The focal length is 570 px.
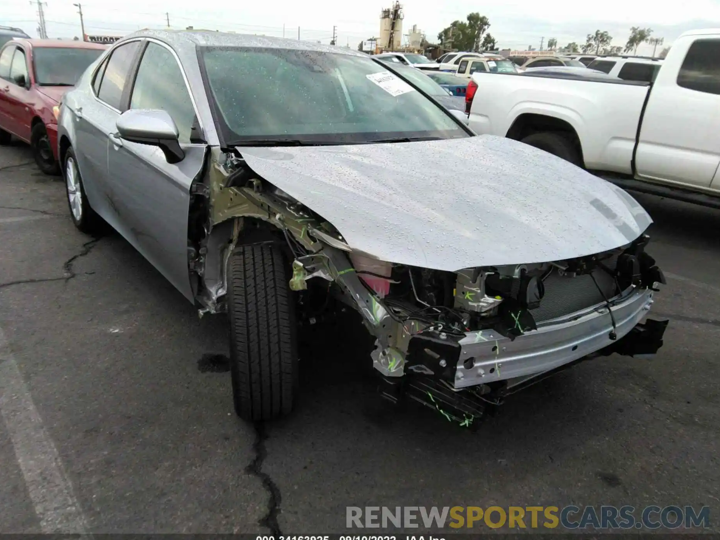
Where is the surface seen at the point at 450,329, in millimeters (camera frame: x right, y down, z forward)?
(329, 217, 2069)

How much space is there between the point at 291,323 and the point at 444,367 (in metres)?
0.72

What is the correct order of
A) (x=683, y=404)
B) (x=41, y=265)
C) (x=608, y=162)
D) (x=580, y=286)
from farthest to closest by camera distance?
(x=608, y=162) > (x=41, y=265) > (x=683, y=404) > (x=580, y=286)

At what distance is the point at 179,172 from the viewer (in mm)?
2826

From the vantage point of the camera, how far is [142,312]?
3.71 meters

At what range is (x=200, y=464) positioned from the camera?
94.4 inches

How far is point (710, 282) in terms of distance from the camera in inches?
183

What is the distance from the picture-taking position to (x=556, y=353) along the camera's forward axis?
231 centimetres

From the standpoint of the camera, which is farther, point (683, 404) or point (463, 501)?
point (683, 404)

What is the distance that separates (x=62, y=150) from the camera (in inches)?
198

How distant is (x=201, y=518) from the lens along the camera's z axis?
2131mm

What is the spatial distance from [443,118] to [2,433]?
9.76ft

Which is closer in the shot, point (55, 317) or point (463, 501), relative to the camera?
point (463, 501)

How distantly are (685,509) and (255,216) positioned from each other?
2.15 m

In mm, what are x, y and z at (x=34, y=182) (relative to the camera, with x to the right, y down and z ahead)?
(-3930, -1061, 6808)

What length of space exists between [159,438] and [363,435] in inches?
36.2

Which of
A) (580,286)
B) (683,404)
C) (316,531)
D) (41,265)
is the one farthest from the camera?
(41,265)

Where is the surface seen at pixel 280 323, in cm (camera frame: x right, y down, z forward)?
(-34, 23, 241)

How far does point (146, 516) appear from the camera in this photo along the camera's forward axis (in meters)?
2.13

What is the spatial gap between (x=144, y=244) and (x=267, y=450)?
5.32 feet

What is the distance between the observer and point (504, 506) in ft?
7.42

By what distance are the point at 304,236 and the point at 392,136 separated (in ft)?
3.81

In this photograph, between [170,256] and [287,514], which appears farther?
[170,256]
